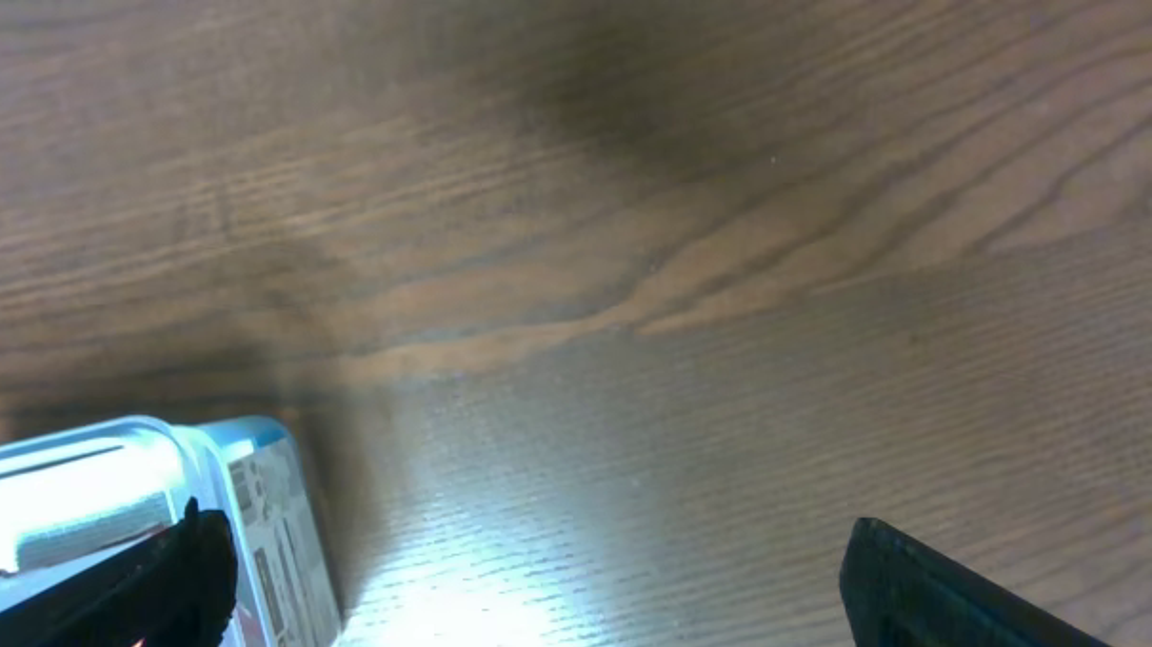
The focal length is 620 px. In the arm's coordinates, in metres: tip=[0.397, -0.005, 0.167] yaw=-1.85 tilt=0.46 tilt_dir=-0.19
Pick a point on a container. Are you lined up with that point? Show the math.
Container: pixel (58, 497)
Going straight down, the gripper lands at: (556, 433)
Offset right in the picture: about -0.177 m
Offset up in the picture: about -0.018 m
Picture right, in the arm's axes = (cos(yaw), sin(yaw)) = (cos(-1.85), sin(-1.85)) = (-0.276, -0.961)
Picture up, in the arm's axes = (-sin(yaw), cos(yaw)) = (0.961, -0.276)
Move = offset right * picture right + offset up * picture up = -0.177 * (-0.276, -0.961) + (-0.018) * (0.961, -0.276) = (0.032, 0.175) m
New position = tip + move = (0.397, -0.005) + (0.032, 0.175) = (0.429, 0.170) m
Length of the move = sqrt(0.032^2 + 0.175^2) = 0.178 m
Lined up (within 0.02 m)? 0.178 >= 0.02, so no
